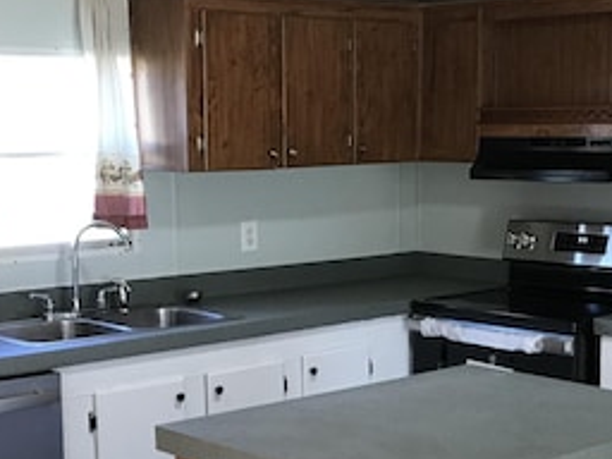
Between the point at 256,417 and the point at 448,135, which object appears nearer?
the point at 256,417

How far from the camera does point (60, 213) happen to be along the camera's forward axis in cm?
435

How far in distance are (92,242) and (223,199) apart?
1.96 ft

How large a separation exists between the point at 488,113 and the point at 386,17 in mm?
531

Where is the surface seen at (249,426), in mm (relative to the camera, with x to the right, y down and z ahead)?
(-114, 401, 2535)

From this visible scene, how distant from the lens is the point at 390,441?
2.42 m

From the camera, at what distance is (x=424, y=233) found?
5462mm

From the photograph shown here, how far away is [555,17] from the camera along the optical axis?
179 inches

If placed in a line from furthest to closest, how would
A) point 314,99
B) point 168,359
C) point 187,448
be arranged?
point 314,99 → point 168,359 → point 187,448

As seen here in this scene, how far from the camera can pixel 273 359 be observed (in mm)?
4205

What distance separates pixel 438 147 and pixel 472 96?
0.82 feet

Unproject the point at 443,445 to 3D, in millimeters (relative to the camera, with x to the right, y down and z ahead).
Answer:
(264, 415, 2377)

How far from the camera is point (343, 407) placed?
2.69m

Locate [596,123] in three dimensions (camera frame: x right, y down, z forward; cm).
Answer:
(101, -37, 438)

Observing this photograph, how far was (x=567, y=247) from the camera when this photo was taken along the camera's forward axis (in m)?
4.78

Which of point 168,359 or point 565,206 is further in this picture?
point 565,206

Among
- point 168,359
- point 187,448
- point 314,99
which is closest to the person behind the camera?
point 187,448

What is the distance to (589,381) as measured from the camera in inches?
164

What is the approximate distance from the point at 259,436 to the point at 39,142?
2.10 m

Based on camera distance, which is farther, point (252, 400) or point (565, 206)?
point (565, 206)

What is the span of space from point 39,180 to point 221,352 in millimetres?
866

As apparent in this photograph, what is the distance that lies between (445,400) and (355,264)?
8.13ft

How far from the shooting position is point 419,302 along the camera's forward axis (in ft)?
15.1
